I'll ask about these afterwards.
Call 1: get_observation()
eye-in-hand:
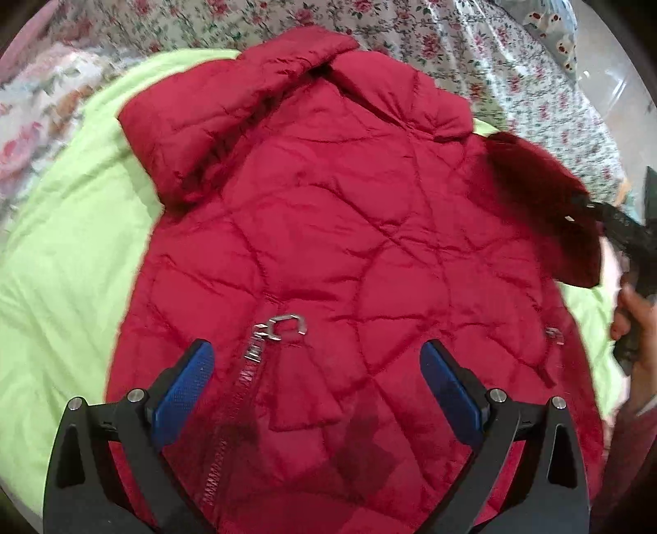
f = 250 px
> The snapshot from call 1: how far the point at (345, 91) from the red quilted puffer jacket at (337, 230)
approximately 0.212 meters
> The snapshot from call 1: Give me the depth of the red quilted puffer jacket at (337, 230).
approximately 0.180 meters
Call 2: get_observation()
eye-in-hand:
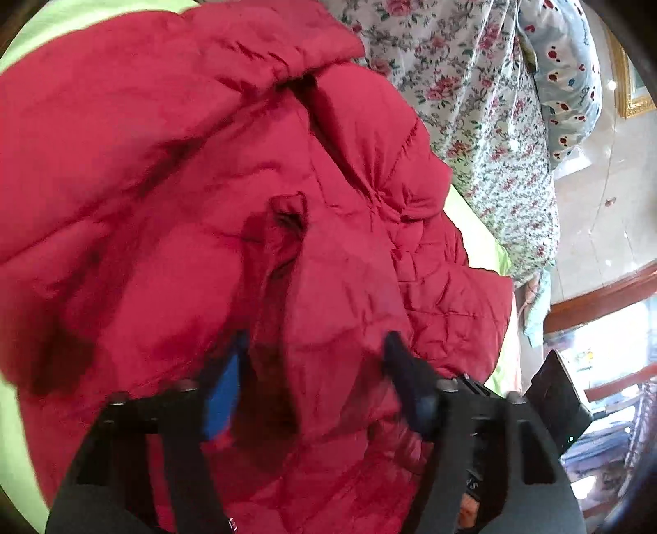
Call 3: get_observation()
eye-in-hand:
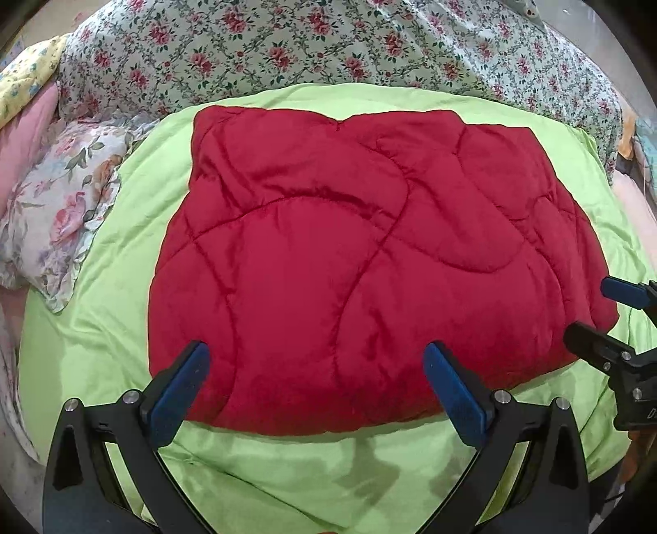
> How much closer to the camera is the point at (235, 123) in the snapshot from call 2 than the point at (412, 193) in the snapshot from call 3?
0.049 meters
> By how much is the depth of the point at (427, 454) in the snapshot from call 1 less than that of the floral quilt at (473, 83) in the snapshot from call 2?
0.110 meters
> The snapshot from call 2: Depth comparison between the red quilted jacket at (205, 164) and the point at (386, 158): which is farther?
the point at (386, 158)
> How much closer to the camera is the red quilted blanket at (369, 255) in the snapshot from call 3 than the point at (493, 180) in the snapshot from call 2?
0.308 meters
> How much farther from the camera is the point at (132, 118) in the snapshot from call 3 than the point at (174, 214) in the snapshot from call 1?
0.196 meters
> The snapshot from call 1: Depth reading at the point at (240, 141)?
approximately 0.194 meters
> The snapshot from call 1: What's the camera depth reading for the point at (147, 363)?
approximately 0.106 meters
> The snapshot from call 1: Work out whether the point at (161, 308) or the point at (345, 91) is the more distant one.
the point at (345, 91)
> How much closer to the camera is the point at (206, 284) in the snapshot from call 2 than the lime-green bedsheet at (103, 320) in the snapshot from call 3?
0.120 meters
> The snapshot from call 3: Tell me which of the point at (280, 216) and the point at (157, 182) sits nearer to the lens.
the point at (280, 216)
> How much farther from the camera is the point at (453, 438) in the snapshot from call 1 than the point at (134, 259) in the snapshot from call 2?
0.039 meters
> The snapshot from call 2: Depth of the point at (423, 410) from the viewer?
approximately 0.071 meters
